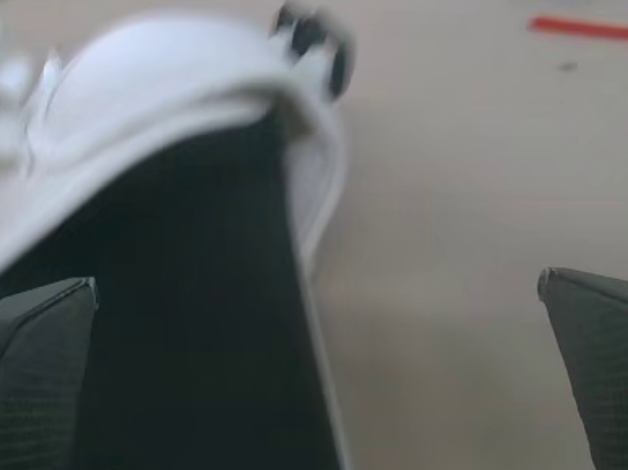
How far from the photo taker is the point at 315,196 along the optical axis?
179 millimetres

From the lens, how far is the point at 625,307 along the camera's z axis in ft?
0.27

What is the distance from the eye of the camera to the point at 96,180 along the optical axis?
0.14 meters

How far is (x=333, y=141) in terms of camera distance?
7.36 inches

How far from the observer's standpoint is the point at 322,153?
0.18 m

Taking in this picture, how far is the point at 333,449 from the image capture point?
0.13 m

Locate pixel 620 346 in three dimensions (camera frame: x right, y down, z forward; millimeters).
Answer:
(39, 14, 83)

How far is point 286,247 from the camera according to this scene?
161mm

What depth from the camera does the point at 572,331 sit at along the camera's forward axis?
9.6 centimetres

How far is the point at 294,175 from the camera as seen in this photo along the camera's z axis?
173 mm
